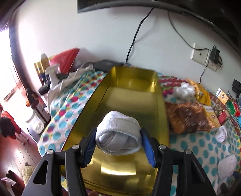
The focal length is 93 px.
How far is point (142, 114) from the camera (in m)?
0.225
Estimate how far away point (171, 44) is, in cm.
29.3
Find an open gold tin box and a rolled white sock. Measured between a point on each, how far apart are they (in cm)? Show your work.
Open gold tin box: at (132, 90), depth ≈ 29.5 cm
Rolled white sock: at (119, 134), depth ≈ 9.8 cm
Gap across the image ≈ 8.8 cm
Depth gap = 29.5 - 9.8 = 19.7 cm
Straight-line distance = sqrt(gap across the image^2 + depth gap^2) = sqrt(8.8^2 + 19.7^2) = 21.6 cm
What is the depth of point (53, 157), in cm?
5.5
